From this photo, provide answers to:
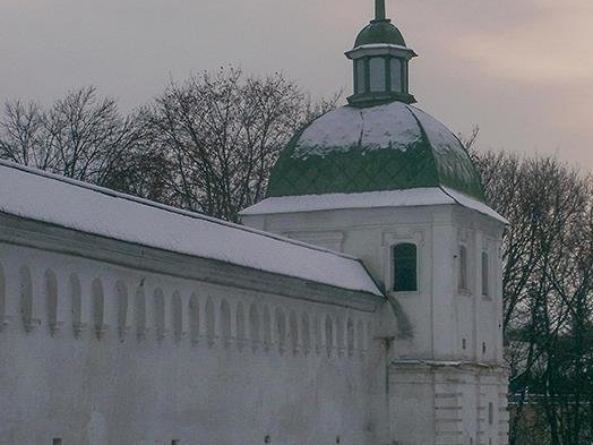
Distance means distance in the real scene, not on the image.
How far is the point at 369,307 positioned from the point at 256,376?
5988mm

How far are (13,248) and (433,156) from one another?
48.3 ft

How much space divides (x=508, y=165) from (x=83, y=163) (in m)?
12.6

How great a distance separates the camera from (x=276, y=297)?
24.4 m

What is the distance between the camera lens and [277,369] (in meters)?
24.5

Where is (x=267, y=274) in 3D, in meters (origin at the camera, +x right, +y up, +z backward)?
(-0.46, -0.83, -23.73)

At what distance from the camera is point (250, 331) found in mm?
23521

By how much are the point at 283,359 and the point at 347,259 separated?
17.0 ft

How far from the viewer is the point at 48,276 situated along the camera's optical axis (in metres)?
18.2

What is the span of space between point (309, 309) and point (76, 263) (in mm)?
7951

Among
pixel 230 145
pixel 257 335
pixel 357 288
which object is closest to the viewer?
pixel 257 335

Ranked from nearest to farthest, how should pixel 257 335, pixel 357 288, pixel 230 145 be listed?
pixel 257 335 → pixel 357 288 → pixel 230 145

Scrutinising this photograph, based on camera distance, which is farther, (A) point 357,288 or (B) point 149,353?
(A) point 357,288

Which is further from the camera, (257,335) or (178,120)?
(178,120)

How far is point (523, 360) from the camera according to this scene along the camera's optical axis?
149 ft

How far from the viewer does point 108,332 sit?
19357mm

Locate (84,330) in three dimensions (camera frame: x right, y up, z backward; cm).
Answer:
(-268, -136, -1882)

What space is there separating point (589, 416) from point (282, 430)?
18.6 metres

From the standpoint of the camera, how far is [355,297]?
1107 inches

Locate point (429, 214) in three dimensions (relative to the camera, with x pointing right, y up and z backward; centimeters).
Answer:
(271, 16, -3017)

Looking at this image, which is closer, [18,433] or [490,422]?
[18,433]

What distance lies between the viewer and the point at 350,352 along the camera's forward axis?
2801 cm

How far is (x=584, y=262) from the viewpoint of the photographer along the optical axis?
135 feet
